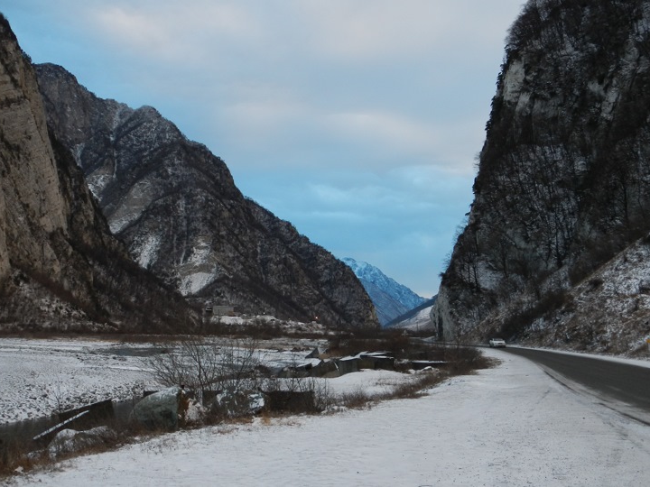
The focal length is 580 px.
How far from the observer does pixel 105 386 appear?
2666 centimetres

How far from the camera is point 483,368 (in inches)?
1151

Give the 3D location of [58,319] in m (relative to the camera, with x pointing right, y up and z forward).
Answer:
(-33.37, -9.55, 71.12)

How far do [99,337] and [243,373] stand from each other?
5295cm

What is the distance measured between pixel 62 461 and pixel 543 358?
28.7m

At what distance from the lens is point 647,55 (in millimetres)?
60190

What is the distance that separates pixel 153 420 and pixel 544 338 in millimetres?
41368

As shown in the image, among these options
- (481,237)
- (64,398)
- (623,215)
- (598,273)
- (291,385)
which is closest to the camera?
(291,385)

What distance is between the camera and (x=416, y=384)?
23149 mm

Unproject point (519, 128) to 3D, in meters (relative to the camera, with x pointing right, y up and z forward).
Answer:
(25.41, 15.05, 76.39)

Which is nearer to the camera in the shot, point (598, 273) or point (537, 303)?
point (598, 273)

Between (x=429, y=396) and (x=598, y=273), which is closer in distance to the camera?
(x=429, y=396)

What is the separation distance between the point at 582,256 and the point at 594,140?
1553 cm

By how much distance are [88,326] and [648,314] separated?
6554 centimetres

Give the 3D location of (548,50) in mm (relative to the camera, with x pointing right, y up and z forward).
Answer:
(28804, 24878, 75498)

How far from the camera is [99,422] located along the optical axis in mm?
16882

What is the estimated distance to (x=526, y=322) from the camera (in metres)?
54.9

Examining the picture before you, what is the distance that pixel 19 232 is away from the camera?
7766 centimetres

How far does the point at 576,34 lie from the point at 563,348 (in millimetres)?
47047

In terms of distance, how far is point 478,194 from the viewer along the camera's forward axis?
79.9m

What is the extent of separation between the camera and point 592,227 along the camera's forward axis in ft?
190

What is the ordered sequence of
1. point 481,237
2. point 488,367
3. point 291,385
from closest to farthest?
point 291,385 < point 488,367 < point 481,237

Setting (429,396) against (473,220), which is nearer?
(429,396)
